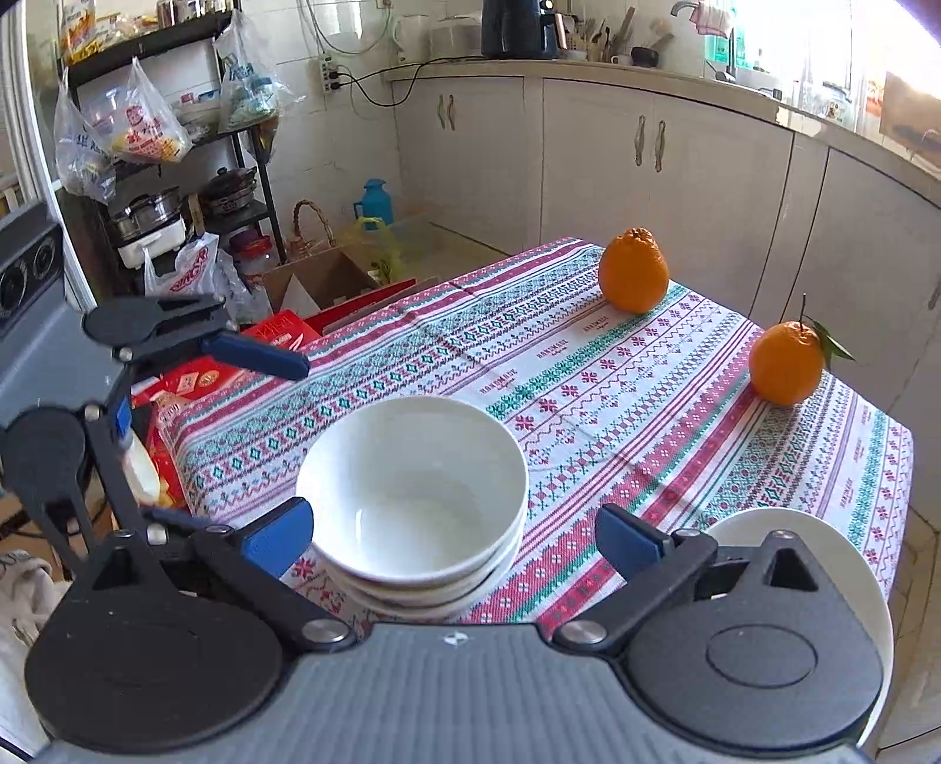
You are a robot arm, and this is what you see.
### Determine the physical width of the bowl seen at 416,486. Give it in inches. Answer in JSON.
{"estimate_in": 4.3}

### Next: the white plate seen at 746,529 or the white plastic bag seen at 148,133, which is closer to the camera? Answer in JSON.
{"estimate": "white plate"}

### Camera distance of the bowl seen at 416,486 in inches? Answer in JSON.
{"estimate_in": 9.7}

